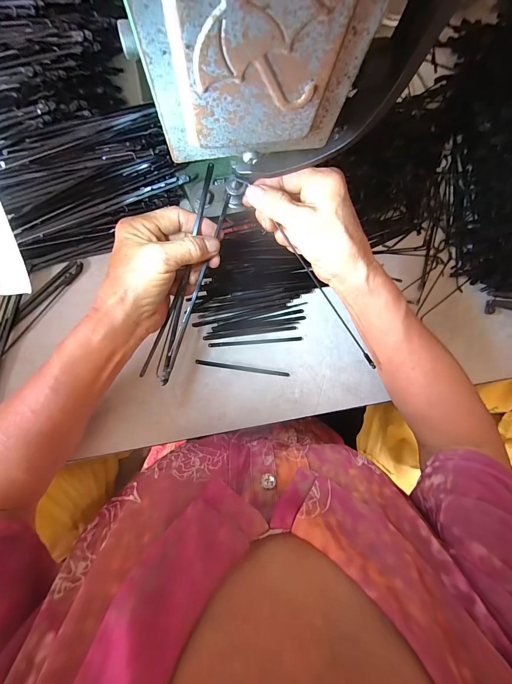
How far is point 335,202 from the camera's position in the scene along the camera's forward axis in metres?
0.22

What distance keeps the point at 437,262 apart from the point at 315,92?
27.4 cm

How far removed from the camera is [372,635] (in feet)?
0.47

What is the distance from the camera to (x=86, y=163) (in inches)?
10.50

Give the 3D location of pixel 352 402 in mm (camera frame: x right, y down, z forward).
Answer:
(106, 66, 326)

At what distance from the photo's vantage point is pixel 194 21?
0.10 meters

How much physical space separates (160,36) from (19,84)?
0.26 metres

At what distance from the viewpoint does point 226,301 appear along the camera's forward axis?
0.31m

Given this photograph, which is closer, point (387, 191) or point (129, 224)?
point (129, 224)

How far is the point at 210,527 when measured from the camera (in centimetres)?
19.2

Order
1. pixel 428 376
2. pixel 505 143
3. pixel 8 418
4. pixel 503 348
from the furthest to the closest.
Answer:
pixel 503 348 > pixel 505 143 > pixel 428 376 > pixel 8 418

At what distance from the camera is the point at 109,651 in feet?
0.46

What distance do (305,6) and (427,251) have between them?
29.6 centimetres

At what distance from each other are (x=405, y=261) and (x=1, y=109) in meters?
0.41

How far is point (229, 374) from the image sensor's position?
316mm

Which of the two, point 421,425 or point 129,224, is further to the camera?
point 421,425

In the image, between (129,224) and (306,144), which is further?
(129,224)

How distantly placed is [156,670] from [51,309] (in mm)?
298

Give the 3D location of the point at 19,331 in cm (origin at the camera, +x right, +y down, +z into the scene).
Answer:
(-23.8, -1.0, 29.7)

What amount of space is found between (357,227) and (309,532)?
216mm

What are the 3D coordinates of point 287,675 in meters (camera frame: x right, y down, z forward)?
(0.014, 0.145, 0.129)

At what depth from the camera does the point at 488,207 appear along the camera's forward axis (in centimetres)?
32.1

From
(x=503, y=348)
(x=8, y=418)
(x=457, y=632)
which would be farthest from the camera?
(x=503, y=348)
